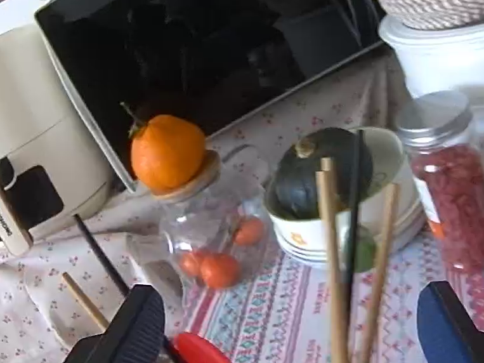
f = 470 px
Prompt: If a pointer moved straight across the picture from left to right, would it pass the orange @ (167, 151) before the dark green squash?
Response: yes

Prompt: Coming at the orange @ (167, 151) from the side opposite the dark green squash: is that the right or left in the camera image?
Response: left

